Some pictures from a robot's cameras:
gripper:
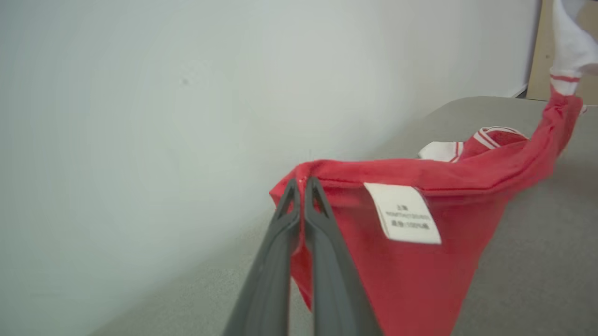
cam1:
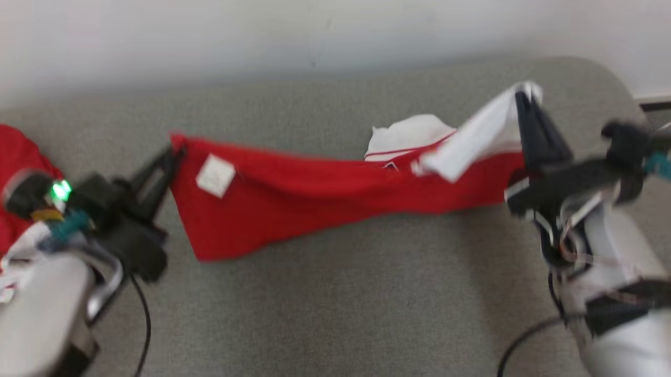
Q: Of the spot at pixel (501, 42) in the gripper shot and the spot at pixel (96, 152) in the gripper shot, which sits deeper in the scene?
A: The spot at pixel (501, 42) in the gripper shot
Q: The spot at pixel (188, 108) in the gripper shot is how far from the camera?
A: Approx. 38.1 cm
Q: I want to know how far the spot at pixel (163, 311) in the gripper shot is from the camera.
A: Approx. 28.6 cm
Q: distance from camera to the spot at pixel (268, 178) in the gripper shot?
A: Approx. 48.3 cm
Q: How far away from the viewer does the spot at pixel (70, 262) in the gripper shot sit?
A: Approx. 35.0 cm
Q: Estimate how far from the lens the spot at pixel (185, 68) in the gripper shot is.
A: Approx. 36.6 cm
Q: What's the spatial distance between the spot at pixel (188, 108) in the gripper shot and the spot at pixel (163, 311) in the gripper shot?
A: Approx. 29.9 cm
